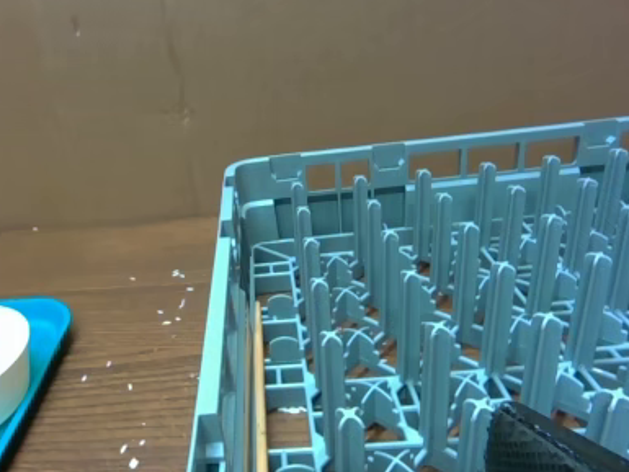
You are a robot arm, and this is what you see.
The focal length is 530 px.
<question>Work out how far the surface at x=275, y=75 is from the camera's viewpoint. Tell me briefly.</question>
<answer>Somewhere near 0.56 m.</answer>
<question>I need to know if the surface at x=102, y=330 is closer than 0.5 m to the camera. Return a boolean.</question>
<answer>True</answer>
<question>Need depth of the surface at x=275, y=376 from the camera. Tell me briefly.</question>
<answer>Looks like 0.37 m.</answer>
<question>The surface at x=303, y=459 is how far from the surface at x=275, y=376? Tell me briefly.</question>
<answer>That's roughly 0.09 m.</answer>
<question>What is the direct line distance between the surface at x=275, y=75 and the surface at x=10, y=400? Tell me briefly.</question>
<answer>About 0.40 m.</answer>
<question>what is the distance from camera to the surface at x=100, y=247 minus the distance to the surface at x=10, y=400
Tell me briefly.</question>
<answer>Approximately 0.26 m.</answer>
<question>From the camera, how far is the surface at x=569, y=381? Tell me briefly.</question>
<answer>0.33 m or so.</answer>
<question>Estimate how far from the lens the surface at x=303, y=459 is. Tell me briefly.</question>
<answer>About 0.29 m from the camera.</answer>
